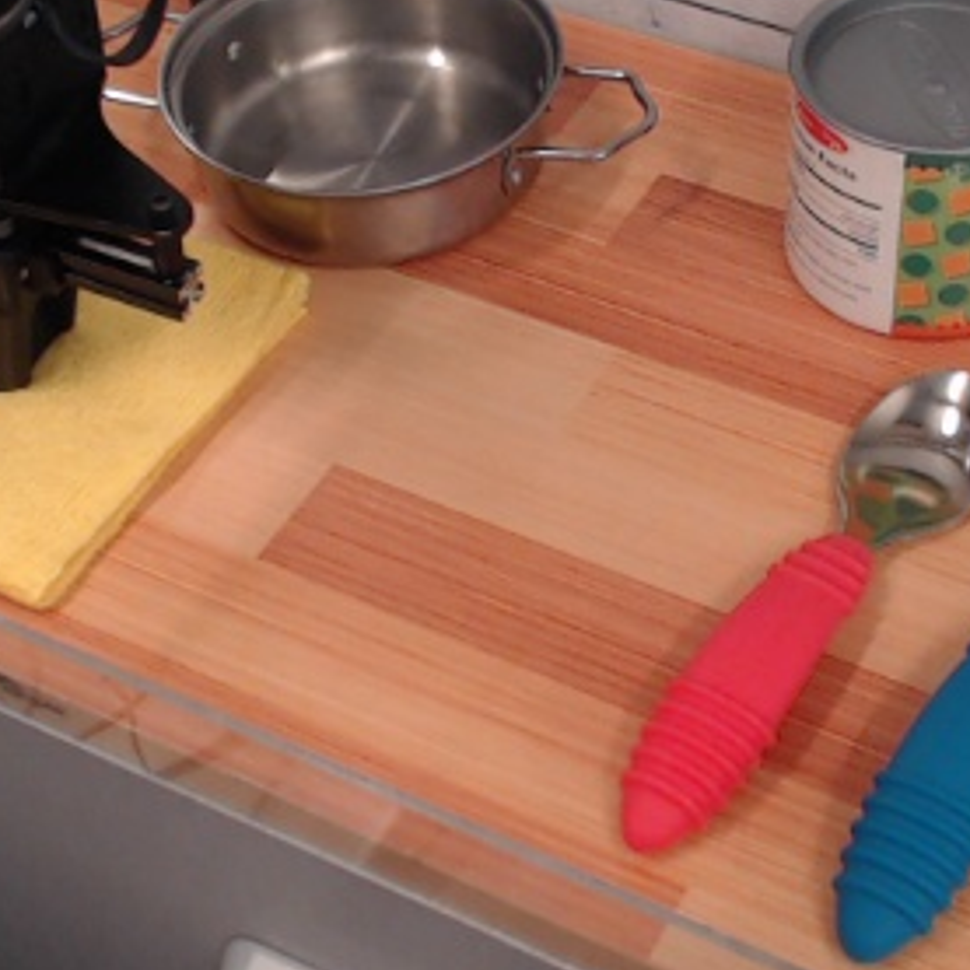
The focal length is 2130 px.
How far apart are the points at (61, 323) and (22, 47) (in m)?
0.082
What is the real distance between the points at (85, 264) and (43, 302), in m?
0.015
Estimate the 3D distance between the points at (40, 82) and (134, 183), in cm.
2.9
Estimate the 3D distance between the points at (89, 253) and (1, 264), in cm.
1.8
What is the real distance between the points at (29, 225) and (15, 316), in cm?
2.3
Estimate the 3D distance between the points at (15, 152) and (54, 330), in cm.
6.0
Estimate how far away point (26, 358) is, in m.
0.480
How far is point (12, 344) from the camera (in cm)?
47.8
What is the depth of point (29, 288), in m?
0.461
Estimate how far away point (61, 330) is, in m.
0.497
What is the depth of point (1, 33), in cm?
41.7
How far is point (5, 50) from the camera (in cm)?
43.0
